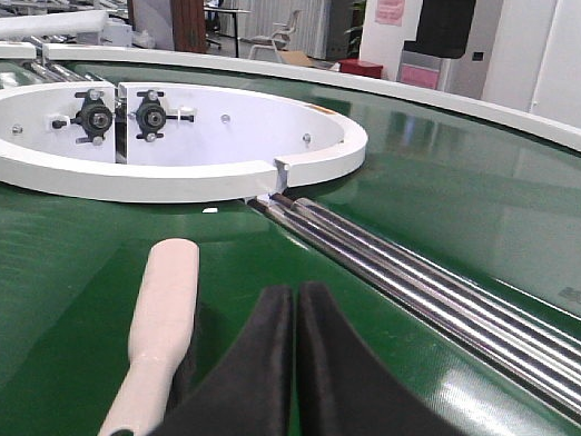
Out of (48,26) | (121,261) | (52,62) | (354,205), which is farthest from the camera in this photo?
(48,26)

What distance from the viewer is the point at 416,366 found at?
417mm

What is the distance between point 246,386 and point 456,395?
1.153 feet

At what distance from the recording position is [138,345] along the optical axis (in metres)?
0.314

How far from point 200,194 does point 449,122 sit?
82.7cm

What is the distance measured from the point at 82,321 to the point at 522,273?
0.437 m

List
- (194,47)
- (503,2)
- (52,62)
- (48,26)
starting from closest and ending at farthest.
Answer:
(52,62)
(48,26)
(194,47)
(503,2)

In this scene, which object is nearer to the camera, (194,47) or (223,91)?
(223,91)

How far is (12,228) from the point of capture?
54.9 cm

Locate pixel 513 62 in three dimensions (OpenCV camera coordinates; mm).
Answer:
(1328, -925, 3231)

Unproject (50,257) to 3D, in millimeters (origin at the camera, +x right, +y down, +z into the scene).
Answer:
(-218, 36, 506)

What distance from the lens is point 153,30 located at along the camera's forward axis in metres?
2.097

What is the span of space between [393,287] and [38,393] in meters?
0.311

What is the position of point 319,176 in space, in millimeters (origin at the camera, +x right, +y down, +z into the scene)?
(41, -57, 748)

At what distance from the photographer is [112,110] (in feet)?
3.440

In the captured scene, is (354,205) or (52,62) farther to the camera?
(52,62)

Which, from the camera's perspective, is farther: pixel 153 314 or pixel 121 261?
pixel 121 261

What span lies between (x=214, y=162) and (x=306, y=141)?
21.4cm

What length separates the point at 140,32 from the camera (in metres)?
2.096

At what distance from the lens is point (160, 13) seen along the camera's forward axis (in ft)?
6.604

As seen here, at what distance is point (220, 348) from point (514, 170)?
0.725m

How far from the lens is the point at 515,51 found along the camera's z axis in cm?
321.1

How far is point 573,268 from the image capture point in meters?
0.609
